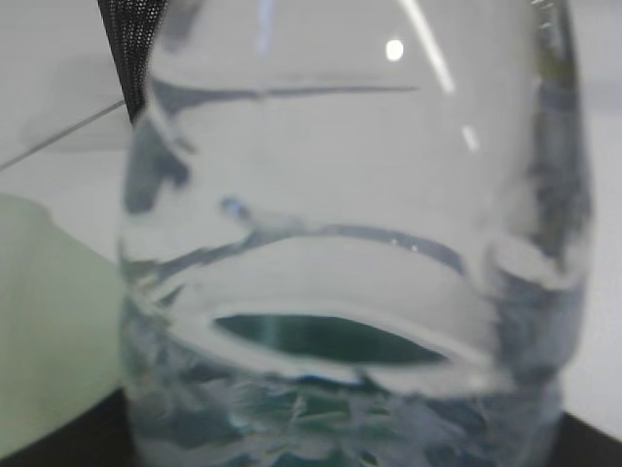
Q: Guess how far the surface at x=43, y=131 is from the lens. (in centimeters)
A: 33.4 centimeters
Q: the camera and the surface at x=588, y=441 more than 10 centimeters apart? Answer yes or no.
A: No
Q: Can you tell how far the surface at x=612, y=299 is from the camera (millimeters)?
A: 210 millimeters
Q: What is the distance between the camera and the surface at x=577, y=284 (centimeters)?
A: 21.8 centimeters
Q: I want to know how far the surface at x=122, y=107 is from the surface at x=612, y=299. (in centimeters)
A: 33.2 centimeters
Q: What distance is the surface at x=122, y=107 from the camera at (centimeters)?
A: 35.9 centimeters
